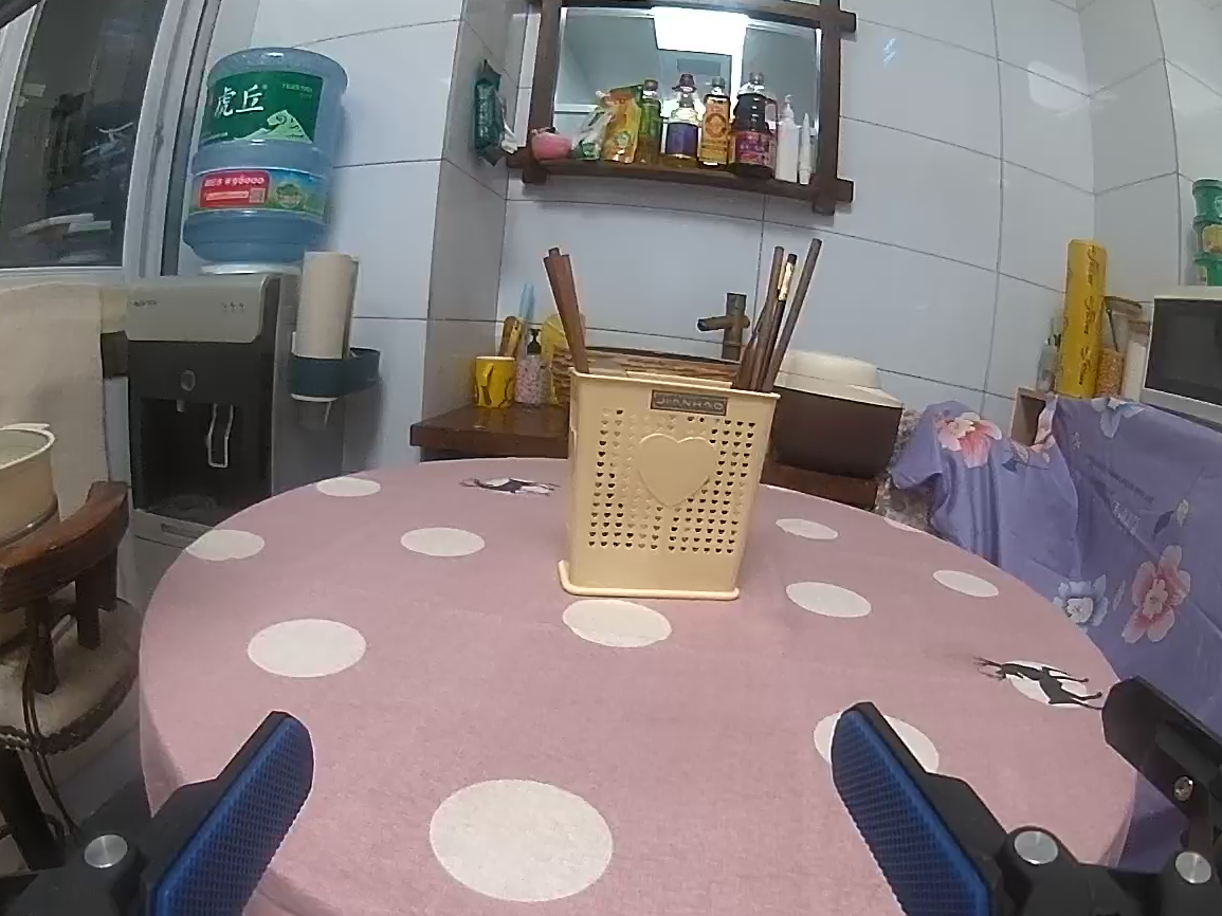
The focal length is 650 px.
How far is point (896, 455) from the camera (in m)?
0.998
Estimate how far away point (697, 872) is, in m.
0.218
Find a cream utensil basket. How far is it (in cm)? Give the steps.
Position in the image: (667, 455)
Endpoints: (570, 481), (754, 494)
Apparent size = sqrt((754 - 570)^2 + (494 - 481)^2) = 184 px
Real size: about 13.2 cm
Distance from the camera = focal length * real size / apparent size = 650 * 13.2 / 184 = 46.6 cm
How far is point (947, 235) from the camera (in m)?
1.220
